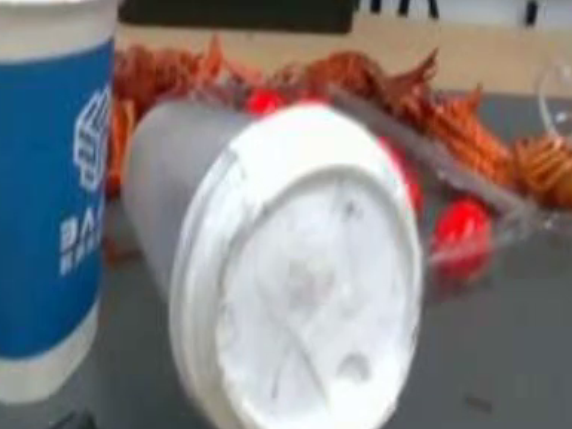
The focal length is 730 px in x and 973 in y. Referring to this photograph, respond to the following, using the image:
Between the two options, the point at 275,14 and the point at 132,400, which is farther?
the point at 275,14

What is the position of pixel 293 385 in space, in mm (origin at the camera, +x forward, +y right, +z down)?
(212, 2, 38)

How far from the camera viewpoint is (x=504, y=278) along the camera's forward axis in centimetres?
34.5

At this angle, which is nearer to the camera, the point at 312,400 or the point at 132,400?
the point at 312,400

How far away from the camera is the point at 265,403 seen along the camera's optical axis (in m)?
0.210

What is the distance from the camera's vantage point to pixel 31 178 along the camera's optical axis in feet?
0.746

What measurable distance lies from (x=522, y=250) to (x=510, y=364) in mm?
96

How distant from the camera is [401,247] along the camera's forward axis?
22.0cm

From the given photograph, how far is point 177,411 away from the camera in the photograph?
25.6 cm

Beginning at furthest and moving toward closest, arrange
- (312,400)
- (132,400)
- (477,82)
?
(477,82) → (132,400) → (312,400)

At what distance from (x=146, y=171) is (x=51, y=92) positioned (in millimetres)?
56

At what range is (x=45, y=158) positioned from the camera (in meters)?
0.228

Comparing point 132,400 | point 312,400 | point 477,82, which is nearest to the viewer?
point 312,400

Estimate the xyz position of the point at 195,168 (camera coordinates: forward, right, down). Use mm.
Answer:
(232, -28, -10)

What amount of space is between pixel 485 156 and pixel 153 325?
238 millimetres

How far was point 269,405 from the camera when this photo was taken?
0.210 meters

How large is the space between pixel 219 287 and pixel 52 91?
0.070 m

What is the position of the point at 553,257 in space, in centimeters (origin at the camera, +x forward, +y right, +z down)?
(36.6, 13.9, 1.7)

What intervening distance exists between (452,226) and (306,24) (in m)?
0.420

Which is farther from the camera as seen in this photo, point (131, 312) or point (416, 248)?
point (131, 312)

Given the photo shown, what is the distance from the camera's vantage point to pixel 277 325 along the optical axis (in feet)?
0.679

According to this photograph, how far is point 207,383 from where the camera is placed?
0.672 ft

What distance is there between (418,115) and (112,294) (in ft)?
0.752
